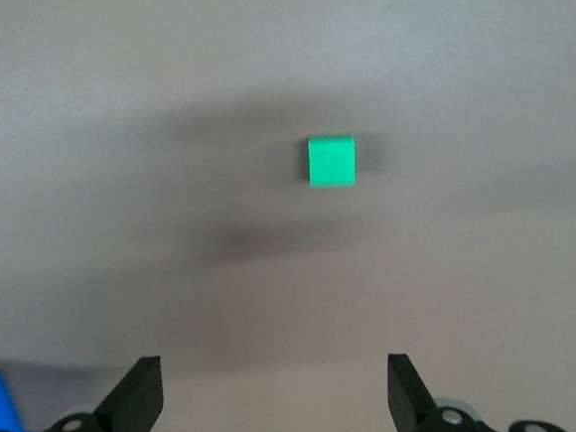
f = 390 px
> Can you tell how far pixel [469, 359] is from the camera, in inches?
It's about 15.3 inches away.
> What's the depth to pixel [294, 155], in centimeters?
Roughly 33.4 centimeters from the viewpoint.
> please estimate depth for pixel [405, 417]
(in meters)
Maybe 0.121 meters.
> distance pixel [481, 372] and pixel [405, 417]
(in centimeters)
Approximately 33.5 centimeters.
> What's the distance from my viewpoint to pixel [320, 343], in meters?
0.400 meters or so.
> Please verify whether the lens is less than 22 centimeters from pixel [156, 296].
no
